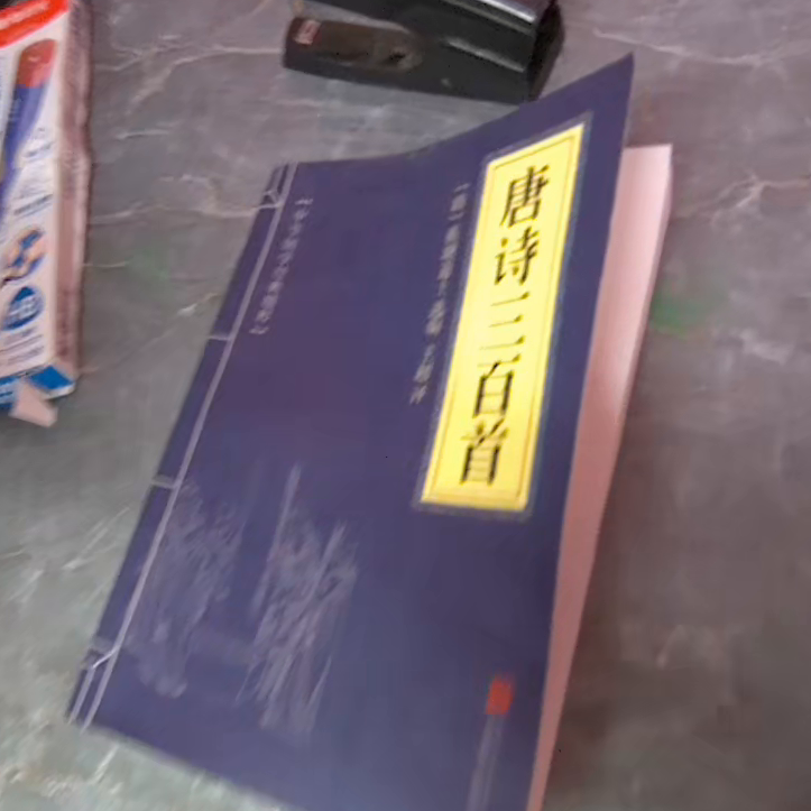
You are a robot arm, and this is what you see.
Operator: What is the maximum extent of the yellow title label at <484, 454>? Roughly is fine. Answer in a sentence.
Robot: Physically, the yellow title label at <484, 454> is about 9 cm in length.
Operator: Work out how far the yellow title label at <484, 454> is from the camera's viewpoint. Roughly is fine. Answer in a sentence.
Robot: The distance between the camera and the yellow title label at <484, 454> comes out to 19 cm.
